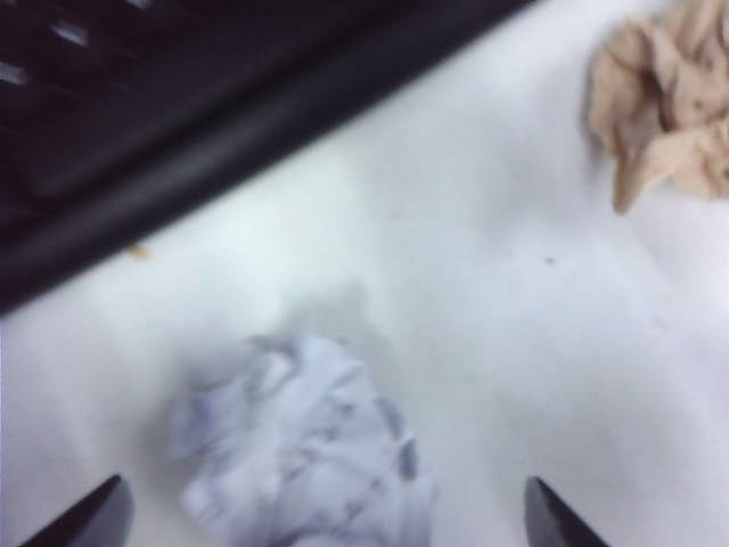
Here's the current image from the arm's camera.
[INFO] the tan paper ball seen at [666, 97] lateral side: Right
[INFO] end effector to the tan paper ball seen at [666, 97] axial: 2.6 inches
[INFO] gripper-frame vertical shift to the tan paper ball seen at [666, 97]: 2.2 inches up
